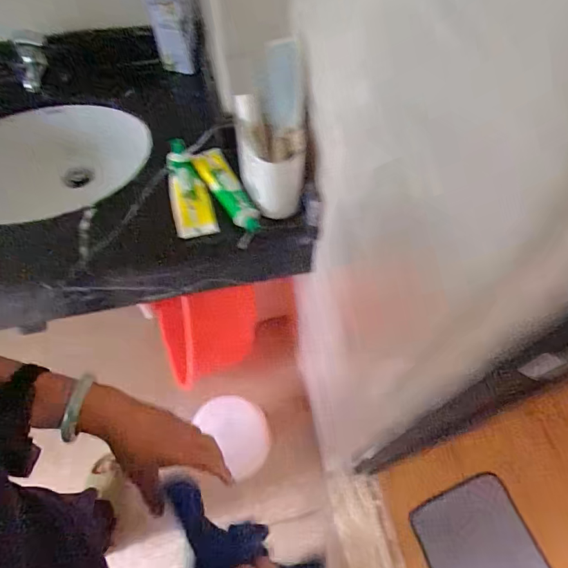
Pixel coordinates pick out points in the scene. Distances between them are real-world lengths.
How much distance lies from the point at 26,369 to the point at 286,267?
16.93 inches

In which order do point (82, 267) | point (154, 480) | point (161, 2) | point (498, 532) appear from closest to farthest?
point (154, 480) → point (82, 267) → point (161, 2) → point (498, 532)

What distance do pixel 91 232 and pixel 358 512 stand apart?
102.5cm

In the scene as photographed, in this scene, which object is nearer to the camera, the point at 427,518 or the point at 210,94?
the point at 210,94

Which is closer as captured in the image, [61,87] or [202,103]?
[61,87]

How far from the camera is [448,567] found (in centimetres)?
108.8

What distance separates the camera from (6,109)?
0.887m

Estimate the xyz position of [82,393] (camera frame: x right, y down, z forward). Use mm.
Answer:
(-205, 111, 409)

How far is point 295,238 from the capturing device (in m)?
0.664

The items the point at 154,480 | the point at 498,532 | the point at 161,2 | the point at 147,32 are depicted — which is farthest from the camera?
the point at 498,532

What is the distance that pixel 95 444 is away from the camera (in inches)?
48.00

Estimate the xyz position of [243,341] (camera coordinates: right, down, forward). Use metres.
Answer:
(-0.123, 0.176, 1.230)

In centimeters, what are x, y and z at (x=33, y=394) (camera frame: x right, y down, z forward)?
(-24.7, 10.9, 39.7)

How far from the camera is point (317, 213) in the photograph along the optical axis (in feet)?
2.085

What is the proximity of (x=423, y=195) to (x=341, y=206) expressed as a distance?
0.591ft

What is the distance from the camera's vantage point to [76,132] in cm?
89.4

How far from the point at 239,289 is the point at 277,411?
1.504ft

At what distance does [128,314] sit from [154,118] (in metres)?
0.555

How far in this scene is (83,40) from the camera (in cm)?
95.2

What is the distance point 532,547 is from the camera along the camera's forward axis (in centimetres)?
108.5

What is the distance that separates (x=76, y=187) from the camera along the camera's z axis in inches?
38.35

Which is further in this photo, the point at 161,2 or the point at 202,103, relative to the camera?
the point at 202,103

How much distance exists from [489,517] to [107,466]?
1112mm
